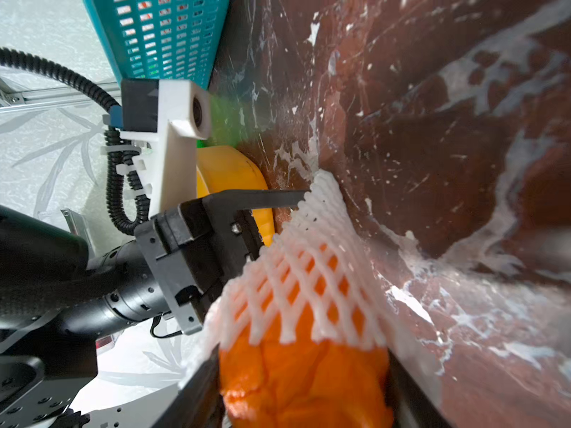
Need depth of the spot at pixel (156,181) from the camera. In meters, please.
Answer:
0.156 m
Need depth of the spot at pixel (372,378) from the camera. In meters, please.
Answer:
0.065 m
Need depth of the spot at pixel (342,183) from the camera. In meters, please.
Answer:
0.159 m
